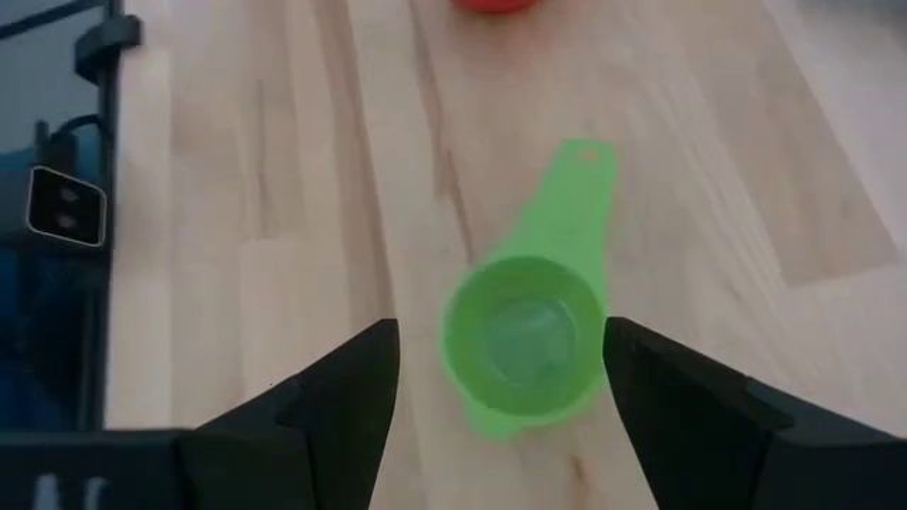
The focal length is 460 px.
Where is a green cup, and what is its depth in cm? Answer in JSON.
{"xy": [527, 306], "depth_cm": 22.6}
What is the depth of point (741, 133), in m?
0.229
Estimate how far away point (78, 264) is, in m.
0.295
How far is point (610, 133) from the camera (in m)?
0.244
